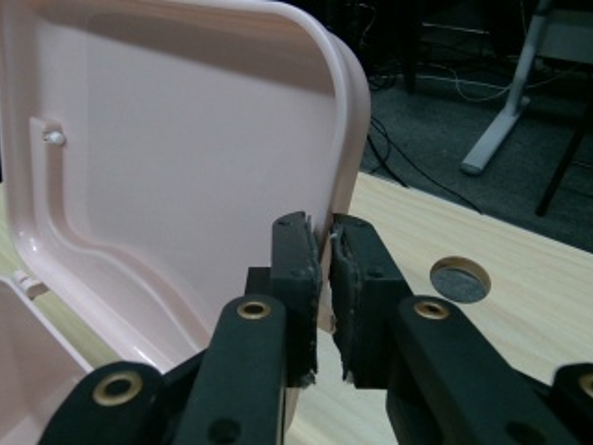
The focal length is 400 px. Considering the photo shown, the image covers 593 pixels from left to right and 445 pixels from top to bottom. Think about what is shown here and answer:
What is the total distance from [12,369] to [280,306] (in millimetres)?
297

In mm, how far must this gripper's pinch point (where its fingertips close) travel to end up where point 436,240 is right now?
301

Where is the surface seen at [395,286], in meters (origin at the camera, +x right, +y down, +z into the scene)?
(0.019, 0.012, 0.076)

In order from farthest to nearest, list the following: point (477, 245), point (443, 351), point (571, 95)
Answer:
1. point (571, 95)
2. point (477, 245)
3. point (443, 351)

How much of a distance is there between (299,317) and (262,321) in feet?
0.039

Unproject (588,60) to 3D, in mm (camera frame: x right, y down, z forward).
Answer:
(924, -514, 1298)

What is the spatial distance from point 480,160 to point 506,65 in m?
0.690

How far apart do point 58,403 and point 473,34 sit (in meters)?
2.174

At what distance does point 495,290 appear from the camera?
341 mm

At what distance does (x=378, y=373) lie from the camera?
8.0cm

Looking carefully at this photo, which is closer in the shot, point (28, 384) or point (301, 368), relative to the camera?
point (301, 368)

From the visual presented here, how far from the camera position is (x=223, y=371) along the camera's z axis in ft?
0.185

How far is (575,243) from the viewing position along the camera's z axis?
3.713ft

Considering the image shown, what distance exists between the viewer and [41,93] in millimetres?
238

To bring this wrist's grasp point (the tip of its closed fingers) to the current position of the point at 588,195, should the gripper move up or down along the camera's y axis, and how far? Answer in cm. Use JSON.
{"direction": "up", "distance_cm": 8.8}

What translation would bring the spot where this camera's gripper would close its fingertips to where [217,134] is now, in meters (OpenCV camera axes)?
(-0.040, -0.045, 0.063)

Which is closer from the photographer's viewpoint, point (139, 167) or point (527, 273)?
point (139, 167)

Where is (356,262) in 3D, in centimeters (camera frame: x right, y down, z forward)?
(1.2, 0.8, 8.3)

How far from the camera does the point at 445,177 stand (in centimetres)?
136.3

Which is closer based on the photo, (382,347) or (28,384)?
(382,347)

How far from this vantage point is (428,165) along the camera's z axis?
4.627ft

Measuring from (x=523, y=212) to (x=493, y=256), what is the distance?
0.998m

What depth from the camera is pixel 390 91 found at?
1.766 m

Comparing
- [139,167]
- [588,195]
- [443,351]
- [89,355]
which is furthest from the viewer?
[588,195]

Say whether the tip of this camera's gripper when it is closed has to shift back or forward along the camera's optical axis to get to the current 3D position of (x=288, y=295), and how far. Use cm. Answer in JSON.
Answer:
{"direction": "back", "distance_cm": 3.6}

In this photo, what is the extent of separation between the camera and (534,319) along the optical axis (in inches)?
12.58

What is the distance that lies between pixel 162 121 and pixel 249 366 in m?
0.164
